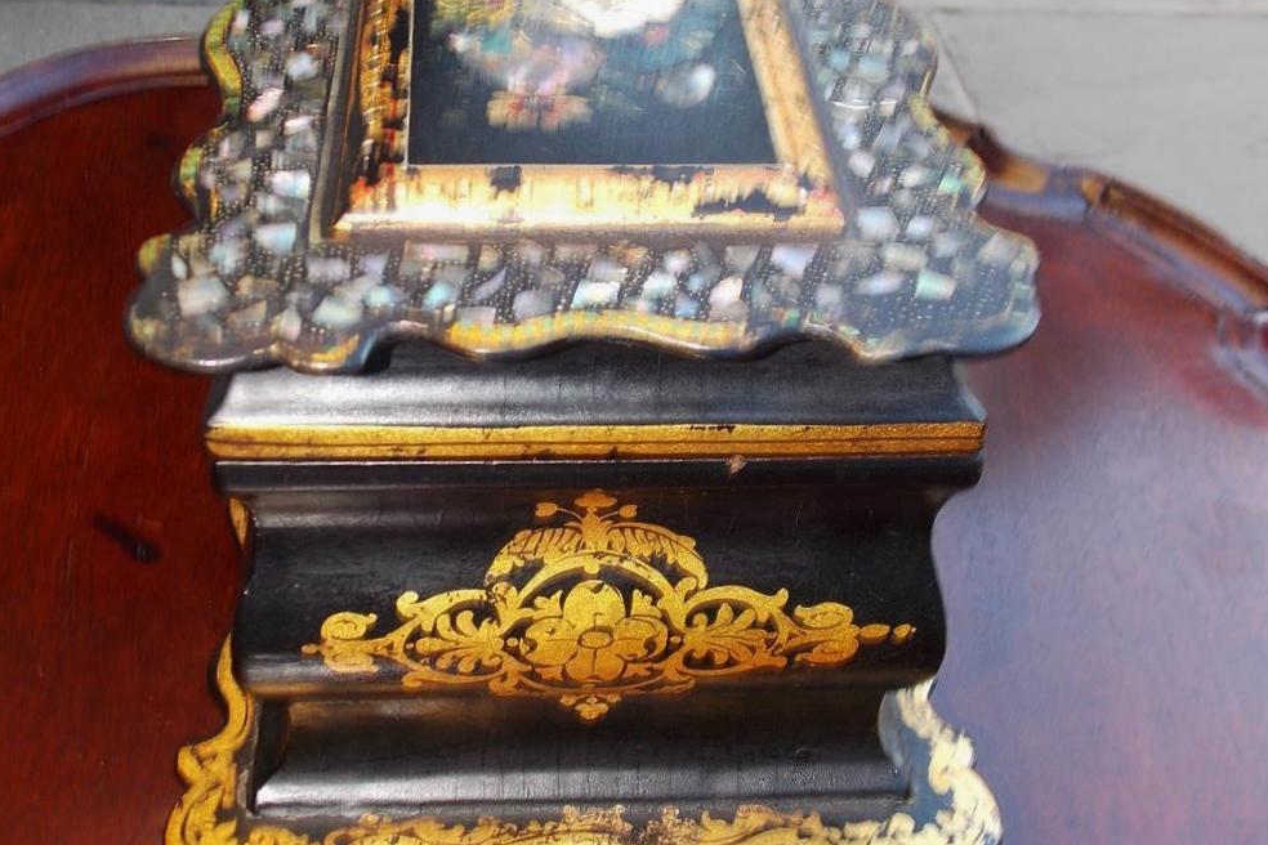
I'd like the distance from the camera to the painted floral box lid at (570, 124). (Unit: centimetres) Approx. 71 cm
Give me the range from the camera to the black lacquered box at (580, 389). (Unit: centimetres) Approx. 67 cm
